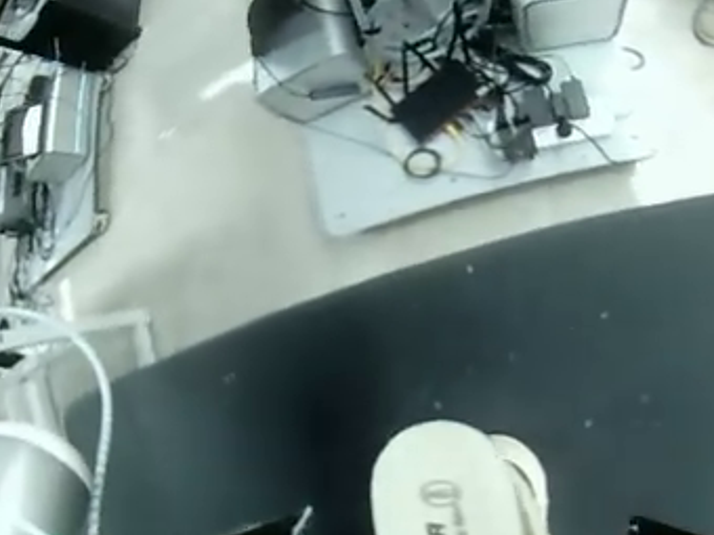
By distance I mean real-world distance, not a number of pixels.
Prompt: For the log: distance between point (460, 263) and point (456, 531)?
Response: 7.3 inches

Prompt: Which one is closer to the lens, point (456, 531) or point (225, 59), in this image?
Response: point (456, 531)

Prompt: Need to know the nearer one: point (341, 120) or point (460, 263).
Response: point (460, 263)

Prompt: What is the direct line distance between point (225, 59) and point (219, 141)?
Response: 12.5 inches

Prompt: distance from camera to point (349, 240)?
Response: 44.6 inches

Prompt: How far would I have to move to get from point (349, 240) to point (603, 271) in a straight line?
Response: 35.1 inches

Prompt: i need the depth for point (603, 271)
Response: 10.4 inches

